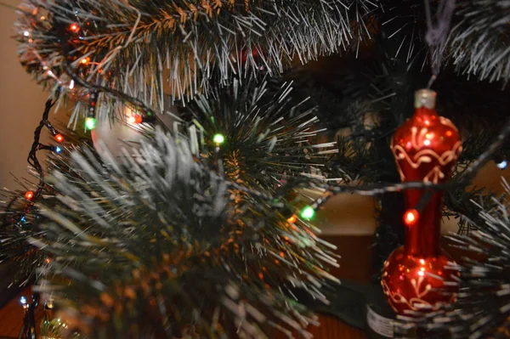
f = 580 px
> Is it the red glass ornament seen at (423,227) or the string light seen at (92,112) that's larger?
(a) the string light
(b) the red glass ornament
b
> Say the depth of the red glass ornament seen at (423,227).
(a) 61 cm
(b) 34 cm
b
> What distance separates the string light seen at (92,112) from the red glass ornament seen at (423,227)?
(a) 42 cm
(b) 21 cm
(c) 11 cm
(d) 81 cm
b
